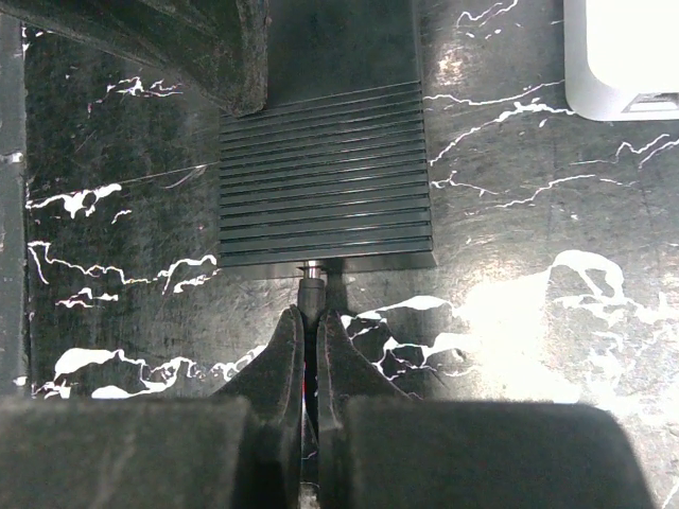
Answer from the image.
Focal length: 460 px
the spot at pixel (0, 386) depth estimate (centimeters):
17.8
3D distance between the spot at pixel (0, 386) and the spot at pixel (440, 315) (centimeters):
17.6
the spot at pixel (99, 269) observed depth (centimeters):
17.7
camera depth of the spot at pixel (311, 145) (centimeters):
13.7
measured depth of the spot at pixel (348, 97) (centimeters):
13.8
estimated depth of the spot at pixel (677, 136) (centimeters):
14.9
